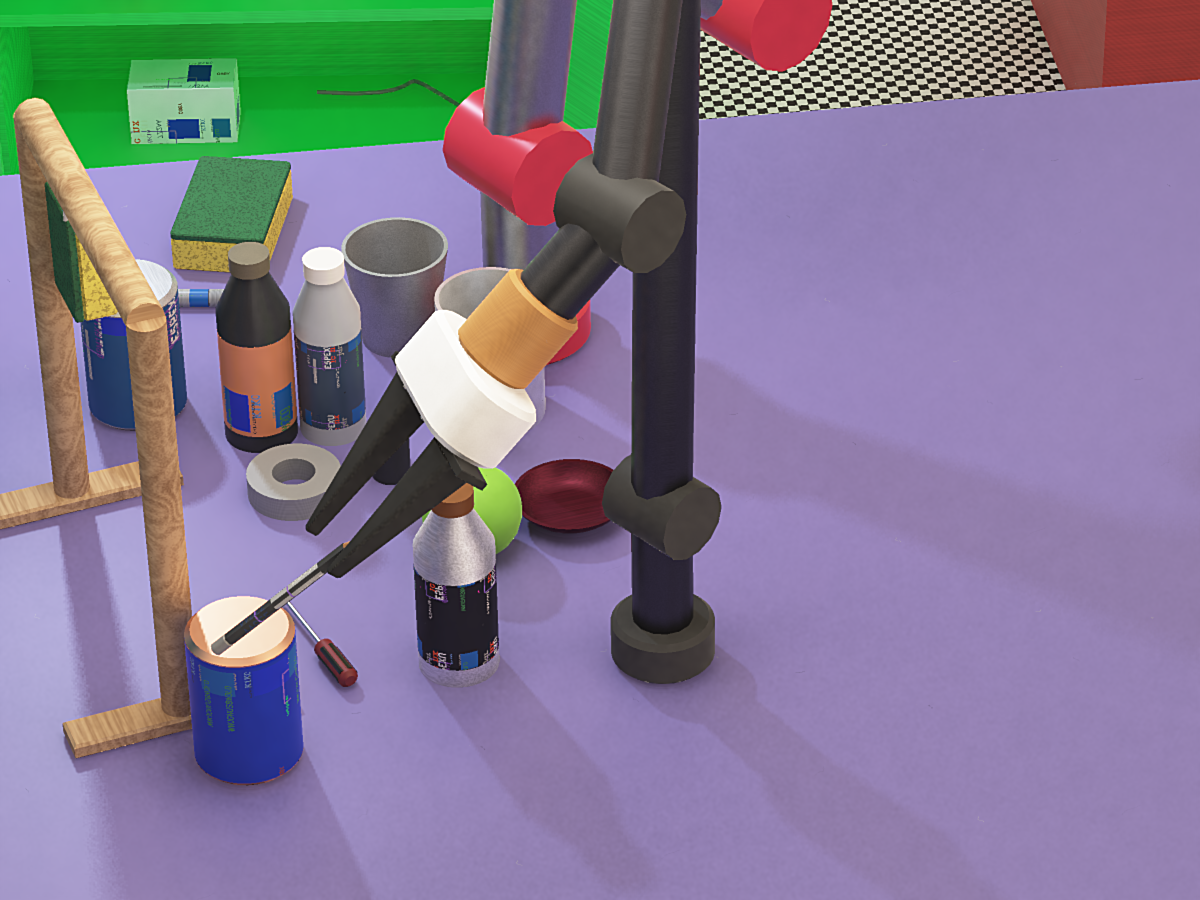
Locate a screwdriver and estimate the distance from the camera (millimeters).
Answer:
[330,655], 3131 millimeters

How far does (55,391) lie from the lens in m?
3.229

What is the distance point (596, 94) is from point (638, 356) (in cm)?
176.5

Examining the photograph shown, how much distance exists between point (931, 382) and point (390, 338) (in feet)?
1.349

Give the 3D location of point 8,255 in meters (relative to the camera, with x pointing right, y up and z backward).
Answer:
(-0.467, 0.154, -3.565)

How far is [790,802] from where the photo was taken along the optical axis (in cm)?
302.0

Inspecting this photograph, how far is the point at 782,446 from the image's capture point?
10.973ft

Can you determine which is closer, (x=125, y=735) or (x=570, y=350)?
(x=125, y=735)

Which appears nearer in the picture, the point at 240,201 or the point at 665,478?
the point at 665,478

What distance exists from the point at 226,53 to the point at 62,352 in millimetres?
1918

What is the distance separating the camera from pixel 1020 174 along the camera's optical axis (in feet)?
11.935

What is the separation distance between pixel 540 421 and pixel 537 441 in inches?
1.00

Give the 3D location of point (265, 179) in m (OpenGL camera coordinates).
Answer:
(-0.266, 0.215, -3.585)

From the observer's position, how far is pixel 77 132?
16.468 ft

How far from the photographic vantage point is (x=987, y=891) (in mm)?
2946

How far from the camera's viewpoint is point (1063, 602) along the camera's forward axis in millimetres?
3190

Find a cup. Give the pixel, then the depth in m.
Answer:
(394, 278), 3.386 m

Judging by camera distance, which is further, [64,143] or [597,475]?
[597,475]

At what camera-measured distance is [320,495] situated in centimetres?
327.5
